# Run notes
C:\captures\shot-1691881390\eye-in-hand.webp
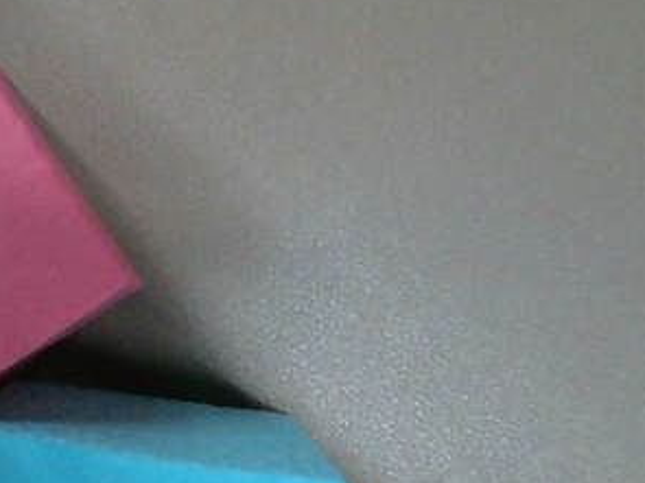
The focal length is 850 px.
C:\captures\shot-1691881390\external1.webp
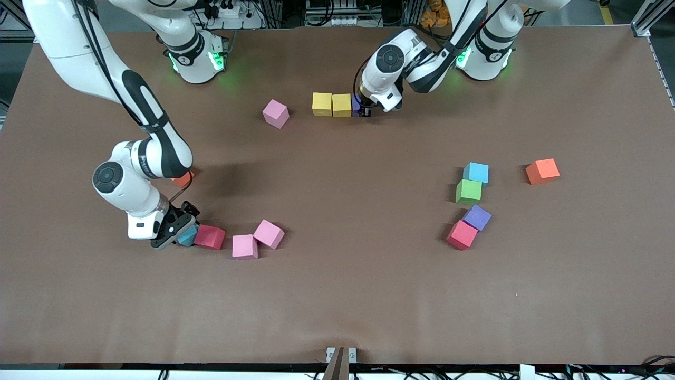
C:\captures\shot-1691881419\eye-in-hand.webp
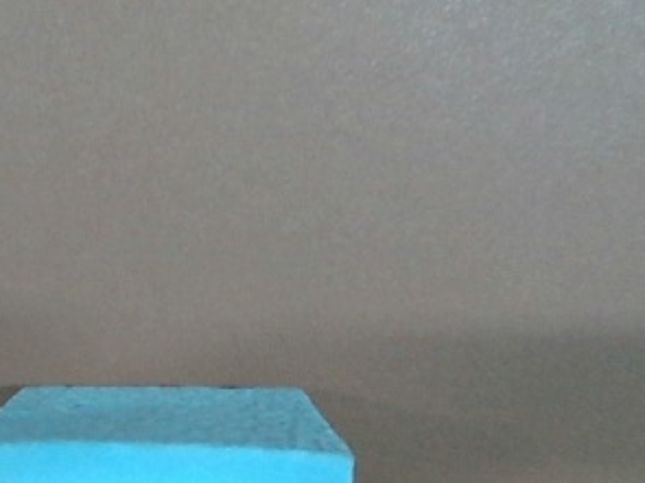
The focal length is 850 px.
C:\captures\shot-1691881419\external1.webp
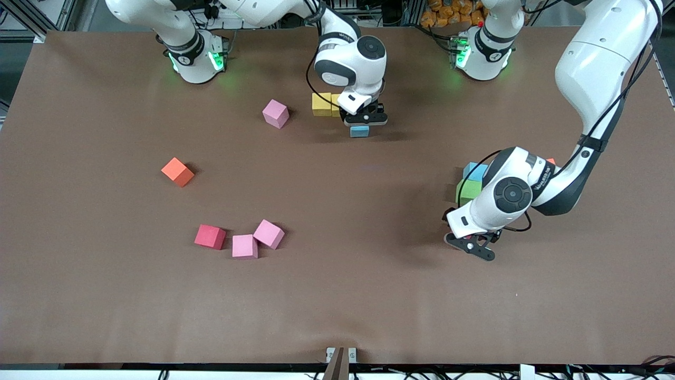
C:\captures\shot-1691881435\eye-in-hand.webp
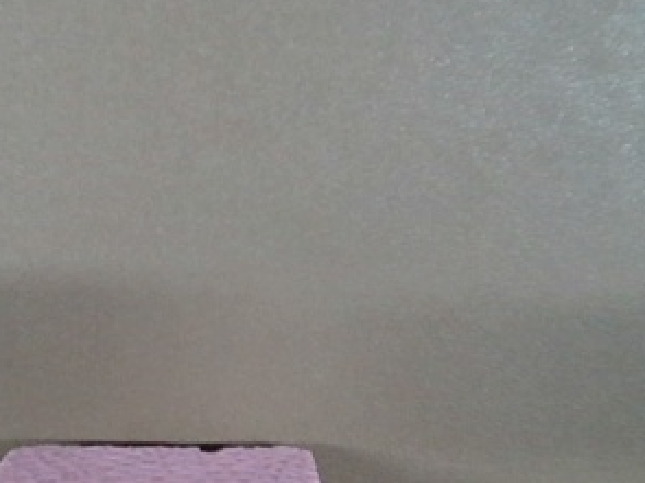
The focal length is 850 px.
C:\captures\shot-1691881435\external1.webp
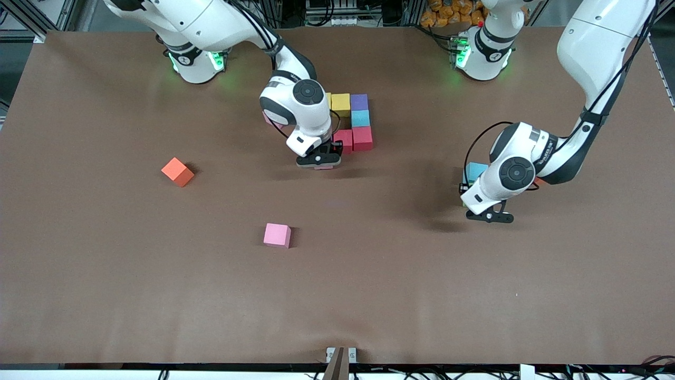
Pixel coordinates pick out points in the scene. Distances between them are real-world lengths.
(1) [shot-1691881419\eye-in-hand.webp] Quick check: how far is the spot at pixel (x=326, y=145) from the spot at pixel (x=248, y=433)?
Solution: 80 mm
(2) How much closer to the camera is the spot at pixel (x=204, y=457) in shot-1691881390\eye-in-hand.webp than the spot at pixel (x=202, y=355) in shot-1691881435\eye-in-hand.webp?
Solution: 52 mm
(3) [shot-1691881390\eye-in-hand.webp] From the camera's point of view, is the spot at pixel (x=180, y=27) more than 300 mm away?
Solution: no
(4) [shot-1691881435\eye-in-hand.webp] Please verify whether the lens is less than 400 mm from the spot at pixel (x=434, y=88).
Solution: yes
